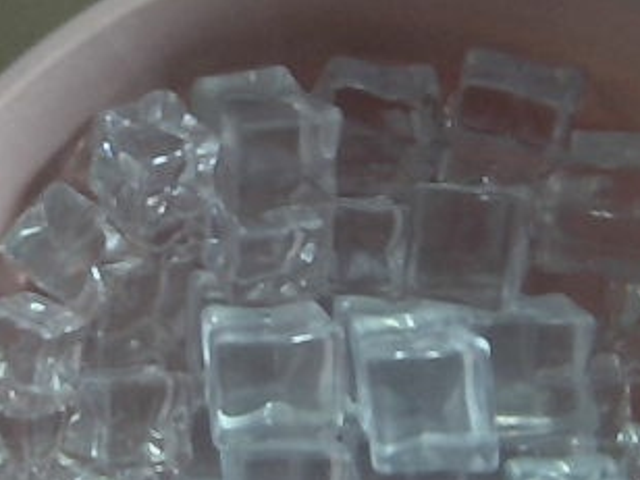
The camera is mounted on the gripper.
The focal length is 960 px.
**Question:** Does this frame include the ice? (Y/N)
**Answer:** Y

